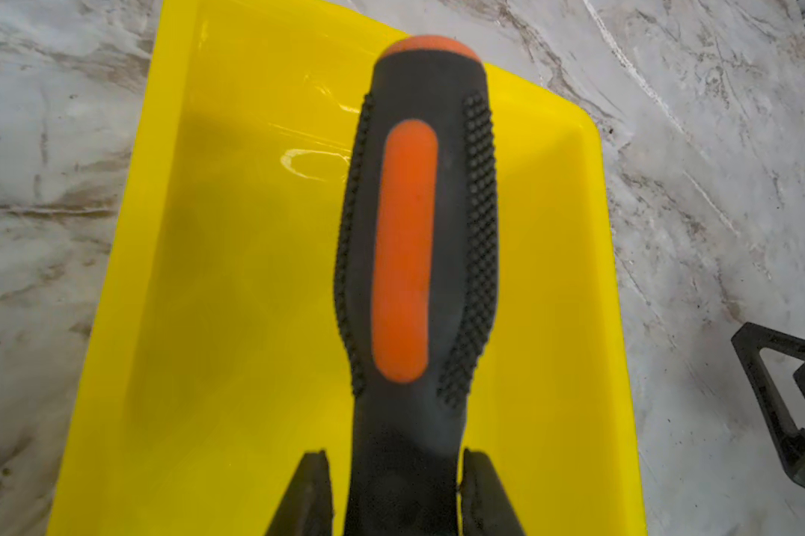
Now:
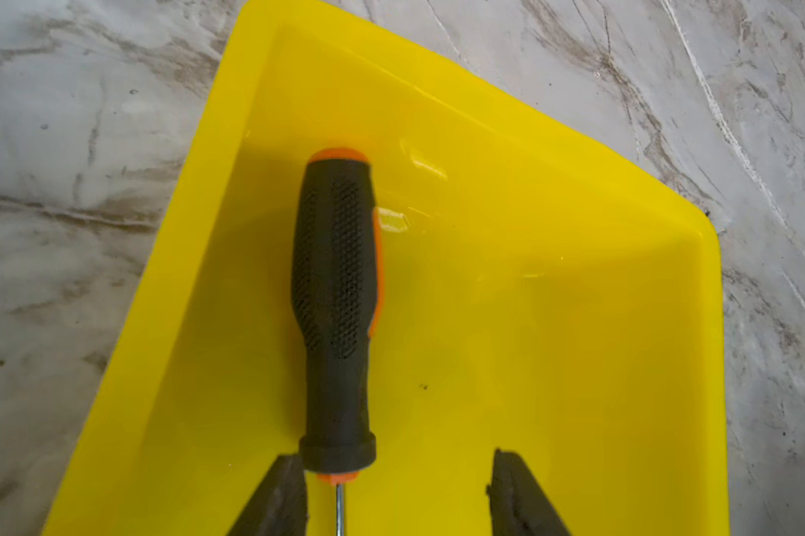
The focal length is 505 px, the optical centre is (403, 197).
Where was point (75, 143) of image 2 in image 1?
[29, 149]
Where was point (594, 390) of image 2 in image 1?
[518, 286]
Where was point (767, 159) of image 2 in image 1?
[661, 76]
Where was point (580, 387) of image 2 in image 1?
[508, 287]
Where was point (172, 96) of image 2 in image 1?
[109, 96]
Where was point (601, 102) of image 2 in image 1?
[505, 46]
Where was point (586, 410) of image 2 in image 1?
[515, 304]
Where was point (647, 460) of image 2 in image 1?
[561, 327]
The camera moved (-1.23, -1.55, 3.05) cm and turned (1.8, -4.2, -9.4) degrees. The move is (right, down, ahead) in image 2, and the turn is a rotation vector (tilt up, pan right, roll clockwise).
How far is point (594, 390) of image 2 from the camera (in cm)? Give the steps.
Match in image 1: (518, 286)
Lens distortion: small, but non-square pixels can throw off triangulation
Depth ≈ 20.1 cm
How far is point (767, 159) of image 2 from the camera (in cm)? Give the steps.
Match in image 1: (661, 76)
Lens distortion: small
With the camera's turn undone = (661, 76) rotated by (-1.8, 4.2, 9.4) degrees = (724, 136)
Disparity in x = 724 - 767 = -43 px
Pixels from centre = 724 - 403 = 321 px
Depth = (focal length × move right - pixels from centre × move ahead) / disparity = (505 × (-1.23) - 321 × 3.05) / (-43) = (-621.15 - 979.05) / (-43) = -1600.2 / (-43) = 37.2 cm
